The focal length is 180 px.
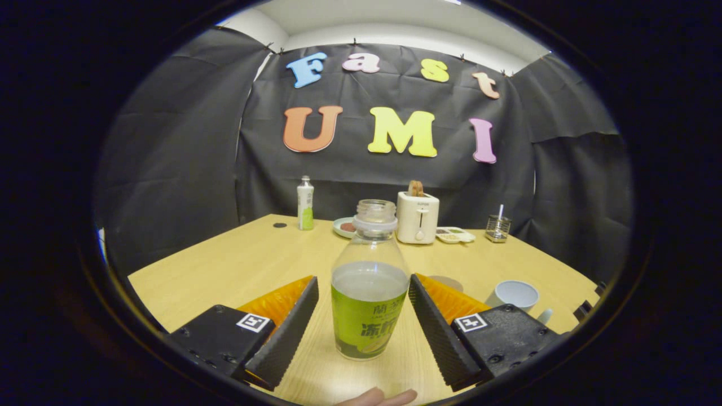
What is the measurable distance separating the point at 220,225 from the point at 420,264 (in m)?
0.89

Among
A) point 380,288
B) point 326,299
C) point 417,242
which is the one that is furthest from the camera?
point 417,242

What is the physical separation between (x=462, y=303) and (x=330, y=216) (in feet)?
2.56

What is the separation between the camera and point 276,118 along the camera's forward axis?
776mm

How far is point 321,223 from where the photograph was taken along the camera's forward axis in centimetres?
73.0

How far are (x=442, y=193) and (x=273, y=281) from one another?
80.0 centimetres

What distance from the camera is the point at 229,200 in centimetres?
73.1

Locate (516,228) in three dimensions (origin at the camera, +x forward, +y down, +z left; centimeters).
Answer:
(81.2, 15.3, -92.0)

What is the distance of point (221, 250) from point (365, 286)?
1.495 ft

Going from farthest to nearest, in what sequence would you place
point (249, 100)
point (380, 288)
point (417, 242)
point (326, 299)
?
point (249, 100), point (417, 242), point (326, 299), point (380, 288)

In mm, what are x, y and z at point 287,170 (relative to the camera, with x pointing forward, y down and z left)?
(810, -201, 379)

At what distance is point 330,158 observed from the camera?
2.678 feet

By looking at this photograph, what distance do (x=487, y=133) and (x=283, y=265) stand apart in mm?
1154

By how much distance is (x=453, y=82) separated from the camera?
766 mm

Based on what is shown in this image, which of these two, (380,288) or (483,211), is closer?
(380,288)

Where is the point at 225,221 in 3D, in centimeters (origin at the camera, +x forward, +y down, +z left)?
(70.6, 8.4, 70.7)

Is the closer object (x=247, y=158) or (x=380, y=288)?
(x=380, y=288)

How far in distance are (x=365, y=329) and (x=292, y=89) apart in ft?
4.01

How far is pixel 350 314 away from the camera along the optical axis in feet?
0.38

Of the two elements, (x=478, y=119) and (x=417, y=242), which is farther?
(x=478, y=119)

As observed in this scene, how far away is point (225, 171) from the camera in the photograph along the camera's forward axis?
27.13 inches

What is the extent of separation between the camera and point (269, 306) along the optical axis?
88mm

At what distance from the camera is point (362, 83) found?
791 mm
